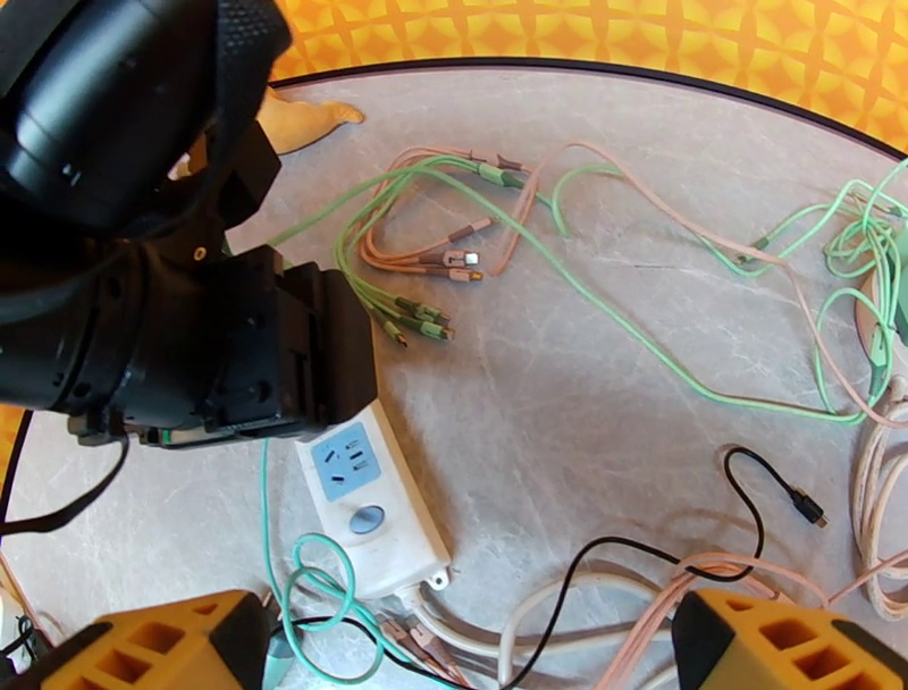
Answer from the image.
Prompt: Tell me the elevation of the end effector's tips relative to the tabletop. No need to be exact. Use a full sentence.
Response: The fingertips are 0.15 meters off the tabletop.

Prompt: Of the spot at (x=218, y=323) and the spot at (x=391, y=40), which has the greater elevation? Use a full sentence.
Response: Of the spot at (x=218, y=323) and the spot at (x=391, y=40), the spot at (x=218, y=323) is higher.

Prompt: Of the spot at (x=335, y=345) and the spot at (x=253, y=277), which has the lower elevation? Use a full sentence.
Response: Of the spot at (x=335, y=345) and the spot at (x=253, y=277), the spot at (x=335, y=345) is lower.

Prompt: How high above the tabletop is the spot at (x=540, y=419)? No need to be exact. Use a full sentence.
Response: Relative to the tabletop, the height of the spot at (x=540, y=419) is 0.00 meters.

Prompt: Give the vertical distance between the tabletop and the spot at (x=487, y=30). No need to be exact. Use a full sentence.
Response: Relative to the tabletop, the height of the spot at (x=487, y=30) is 0.03 meters.

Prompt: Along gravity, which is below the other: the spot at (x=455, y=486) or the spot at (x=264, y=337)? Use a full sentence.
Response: The one that's lower is the spot at (x=455, y=486).

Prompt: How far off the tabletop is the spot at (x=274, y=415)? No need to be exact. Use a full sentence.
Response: Relative to the tabletop, the height of the spot at (x=274, y=415) is 0.14 meters.

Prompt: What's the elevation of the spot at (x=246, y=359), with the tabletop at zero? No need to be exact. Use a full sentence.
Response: The spot at (x=246, y=359) is 0.14 meters above the tabletop.

